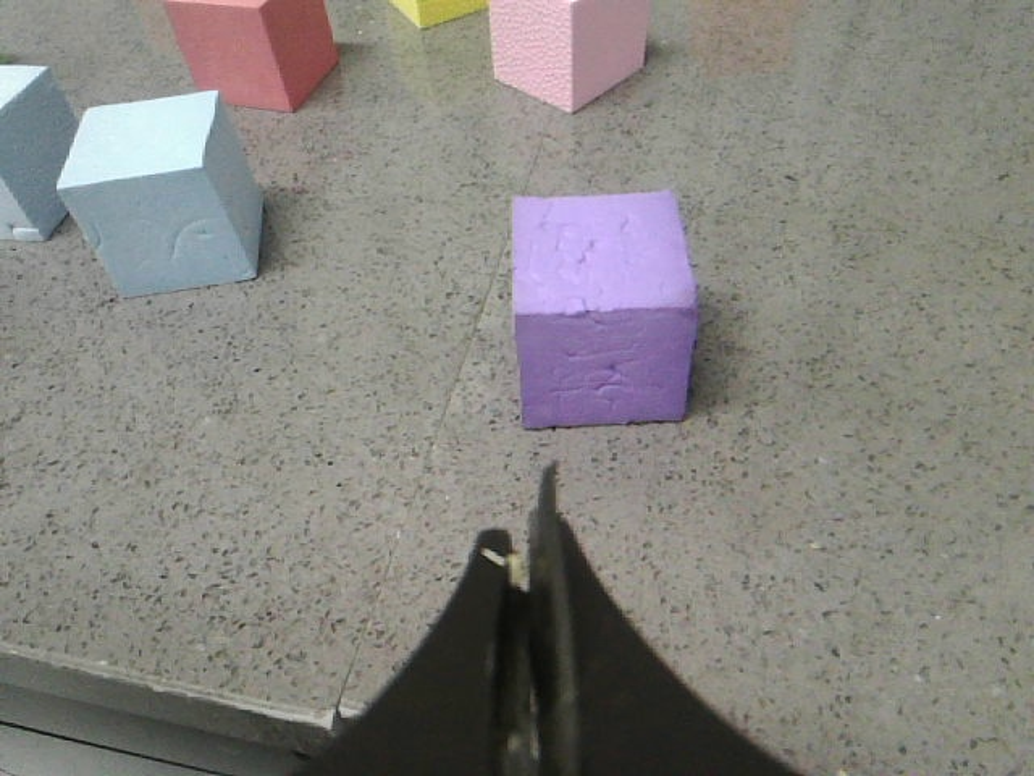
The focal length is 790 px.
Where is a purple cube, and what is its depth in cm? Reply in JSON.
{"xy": [605, 290], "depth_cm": 25.2}
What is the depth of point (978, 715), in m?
0.216
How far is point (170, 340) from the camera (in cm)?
33.6
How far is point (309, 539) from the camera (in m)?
0.268
